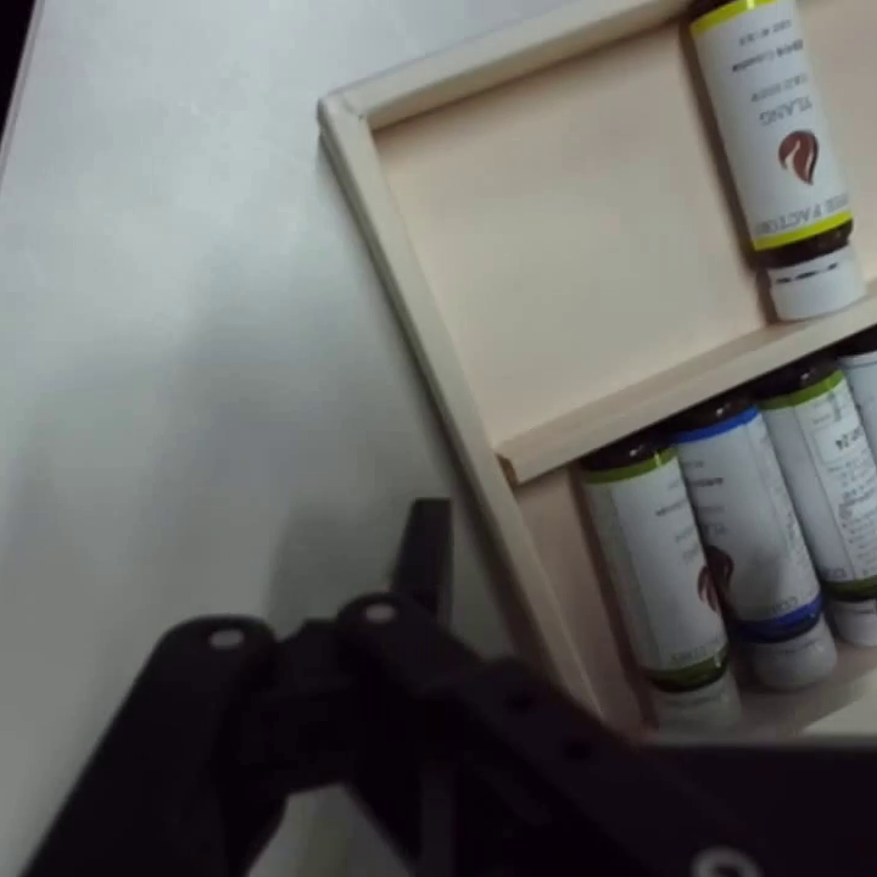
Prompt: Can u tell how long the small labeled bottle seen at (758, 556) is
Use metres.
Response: 0.078

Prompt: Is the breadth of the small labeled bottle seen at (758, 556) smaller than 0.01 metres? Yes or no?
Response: no

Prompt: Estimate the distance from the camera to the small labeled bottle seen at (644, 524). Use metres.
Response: 0.221

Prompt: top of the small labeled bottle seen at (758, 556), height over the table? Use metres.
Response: 0.028

